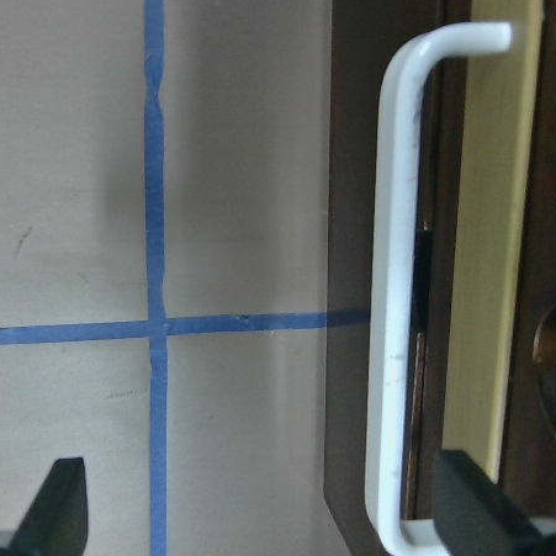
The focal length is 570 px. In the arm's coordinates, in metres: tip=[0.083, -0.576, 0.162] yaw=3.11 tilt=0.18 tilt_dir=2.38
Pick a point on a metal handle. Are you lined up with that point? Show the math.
Metal handle: at (472, 38)
Where the gripper would land: (192, 296)
Offset right in the image: about 0.064 m
Offset up in the image: about 0.117 m
Image right, in the arm's axes = (cos(yaw), sin(yaw)) = (cos(3.11), sin(3.11)) = (-1.000, 0.032)
Image up, in the arm's axes = (-sin(yaw), cos(yaw)) = (-0.032, -1.000)
Move = offset right * image right + offset up * image up = 0.064 * (-1.000, 0.032) + 0.117 * (-0.032, -1.000) = (-0.068, -0.115) m
Target = tip + move = (0.083, -0.576) + (-0.068, -0.115) = (0.015, -0.691) m
Distance to move = sqrt((-0.068)^2 + (-0.115)^2) = 0.134 m
Lined up (within 0.02 m)? 0.134 >= 0.02, so no
